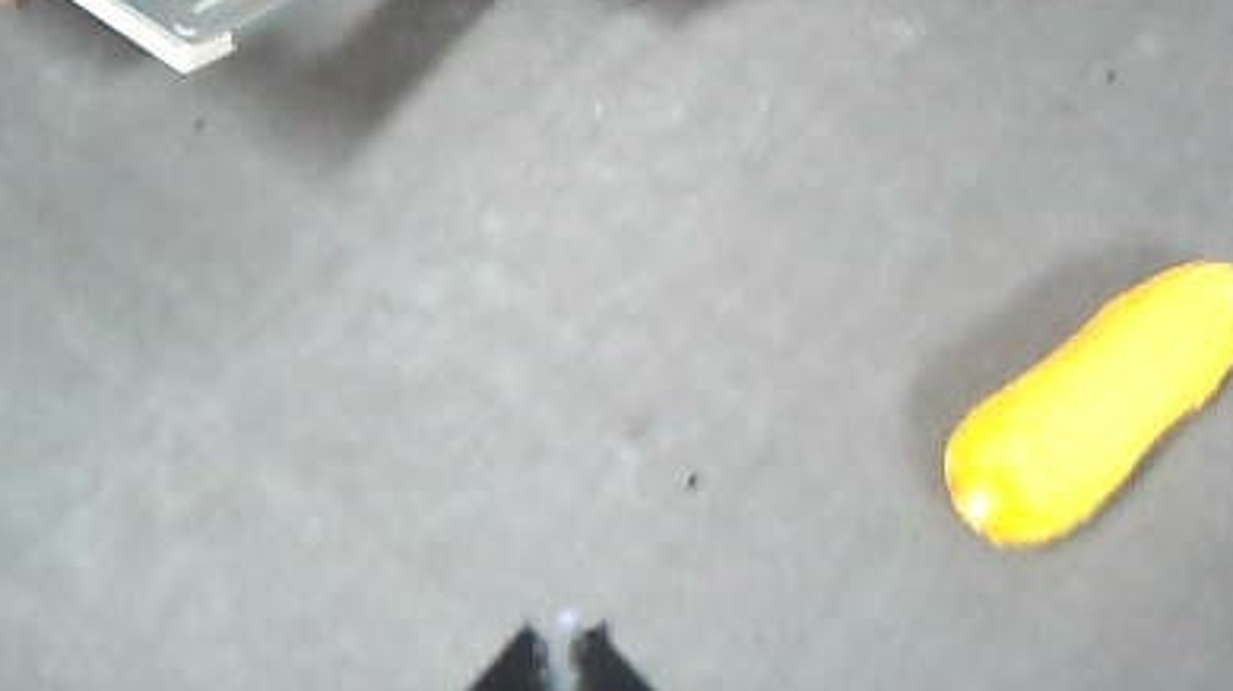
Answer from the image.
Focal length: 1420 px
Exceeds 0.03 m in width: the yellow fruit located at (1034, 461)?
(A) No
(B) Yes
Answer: (B) Yes
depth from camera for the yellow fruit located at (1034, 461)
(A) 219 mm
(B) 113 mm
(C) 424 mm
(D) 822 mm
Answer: (C) 424 mm
